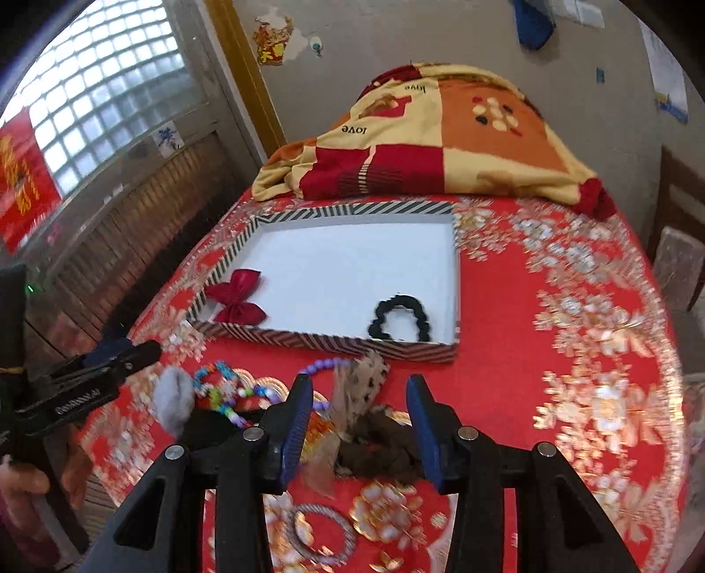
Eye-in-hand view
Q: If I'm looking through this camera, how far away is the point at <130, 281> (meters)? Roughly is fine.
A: approx. 0.47 meters
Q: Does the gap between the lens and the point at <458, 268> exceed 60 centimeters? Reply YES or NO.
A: NO
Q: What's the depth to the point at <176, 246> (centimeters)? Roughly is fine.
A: approx. 57 centimeters
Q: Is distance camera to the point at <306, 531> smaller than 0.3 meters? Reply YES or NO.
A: YES
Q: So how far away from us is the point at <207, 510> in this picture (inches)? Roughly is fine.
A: approx. 7 inches
